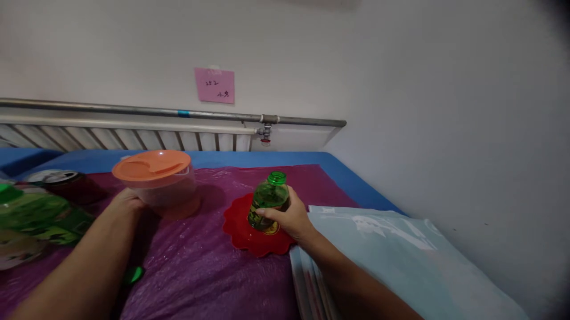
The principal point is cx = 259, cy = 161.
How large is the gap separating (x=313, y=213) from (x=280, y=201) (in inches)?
8.02

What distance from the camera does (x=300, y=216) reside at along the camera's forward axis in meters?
0.254

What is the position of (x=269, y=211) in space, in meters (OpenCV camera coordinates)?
(0.017, 0.115, 0.242)

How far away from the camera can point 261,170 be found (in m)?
0.570

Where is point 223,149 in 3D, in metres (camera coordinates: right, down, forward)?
(-0.189, -0.087, 0.745)

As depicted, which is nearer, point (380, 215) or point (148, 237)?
point (148, 237)

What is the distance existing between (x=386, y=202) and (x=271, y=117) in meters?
0.590

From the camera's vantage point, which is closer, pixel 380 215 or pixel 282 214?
pixel 282 214

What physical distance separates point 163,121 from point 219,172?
1.201 feet

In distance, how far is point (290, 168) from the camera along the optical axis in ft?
2.033

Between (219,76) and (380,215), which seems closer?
(380,215)

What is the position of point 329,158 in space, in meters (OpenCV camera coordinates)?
(0.381, -0.018, 0.761)

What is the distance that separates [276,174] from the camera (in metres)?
0.234

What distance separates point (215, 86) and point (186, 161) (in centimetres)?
48.0

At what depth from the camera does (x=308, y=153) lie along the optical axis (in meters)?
0.809

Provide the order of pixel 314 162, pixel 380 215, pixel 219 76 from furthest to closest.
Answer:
1. pixel 314 162
2. pixel 219 76
3. pixel 380 215

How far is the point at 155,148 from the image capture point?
692mm

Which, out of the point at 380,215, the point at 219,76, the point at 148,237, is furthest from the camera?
the point at 219,76

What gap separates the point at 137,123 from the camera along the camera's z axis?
0.565m

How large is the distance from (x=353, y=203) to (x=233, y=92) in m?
0.704

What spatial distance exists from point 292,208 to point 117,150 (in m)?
0.900

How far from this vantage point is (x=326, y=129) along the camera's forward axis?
77.2 centimetres

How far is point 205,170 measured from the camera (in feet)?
1.842
